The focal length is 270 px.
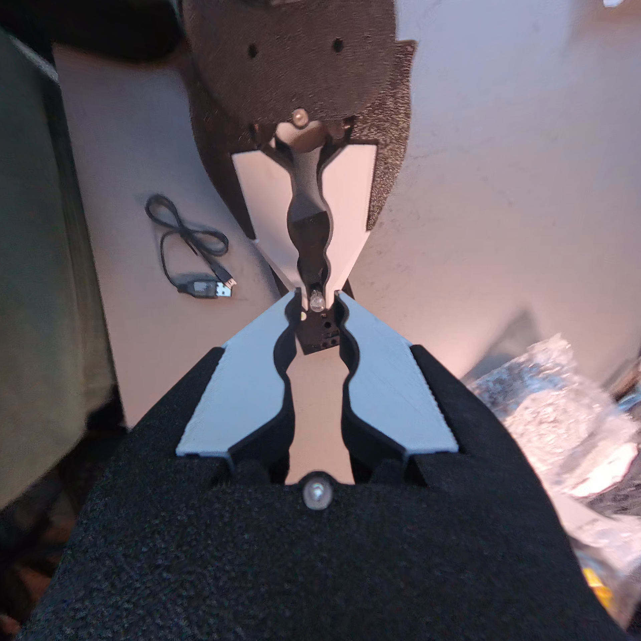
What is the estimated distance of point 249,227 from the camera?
14.3 cm

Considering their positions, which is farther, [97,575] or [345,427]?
[345,427]

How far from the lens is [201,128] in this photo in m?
0.113

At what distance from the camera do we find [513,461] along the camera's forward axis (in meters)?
0.061

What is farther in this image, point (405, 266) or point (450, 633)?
point (405, 266)

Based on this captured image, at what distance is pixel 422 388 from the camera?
0.079 m

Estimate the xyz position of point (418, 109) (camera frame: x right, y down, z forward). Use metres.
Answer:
(0.073, -0.158, 0.201)

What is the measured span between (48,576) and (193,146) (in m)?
2.030

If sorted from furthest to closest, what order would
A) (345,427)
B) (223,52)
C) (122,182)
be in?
(122,182)
(223,52)
(345,427)

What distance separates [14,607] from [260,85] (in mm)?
1759

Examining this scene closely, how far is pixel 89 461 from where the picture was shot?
0.283 metres

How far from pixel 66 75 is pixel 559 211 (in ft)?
1.311

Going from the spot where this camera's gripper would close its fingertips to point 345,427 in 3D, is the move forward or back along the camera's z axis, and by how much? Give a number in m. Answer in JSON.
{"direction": "back", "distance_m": 0.078}

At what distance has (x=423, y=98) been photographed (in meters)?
0.199

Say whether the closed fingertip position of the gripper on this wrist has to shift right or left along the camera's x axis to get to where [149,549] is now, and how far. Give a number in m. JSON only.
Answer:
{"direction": "left", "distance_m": 0.028}

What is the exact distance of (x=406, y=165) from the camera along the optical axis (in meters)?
0.211

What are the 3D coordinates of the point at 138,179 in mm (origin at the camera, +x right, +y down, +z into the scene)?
(-153, -118, 226)

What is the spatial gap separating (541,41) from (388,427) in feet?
0.936

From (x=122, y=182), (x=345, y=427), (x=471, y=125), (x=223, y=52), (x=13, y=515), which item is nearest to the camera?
(x=345, y=427)

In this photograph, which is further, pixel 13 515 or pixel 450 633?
pixel 13 515

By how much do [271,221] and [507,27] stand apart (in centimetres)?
22.1

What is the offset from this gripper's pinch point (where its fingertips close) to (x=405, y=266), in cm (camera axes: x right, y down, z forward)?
(7.3, -3.2, 7.8)

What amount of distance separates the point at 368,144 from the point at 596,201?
0.213 m

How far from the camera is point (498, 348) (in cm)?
24.3

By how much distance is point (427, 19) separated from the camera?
18.8 cm

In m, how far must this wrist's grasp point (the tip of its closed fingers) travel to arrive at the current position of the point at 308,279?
0.062

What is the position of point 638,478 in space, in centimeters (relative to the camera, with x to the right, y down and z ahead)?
(29.0, 14.4, 24.5)
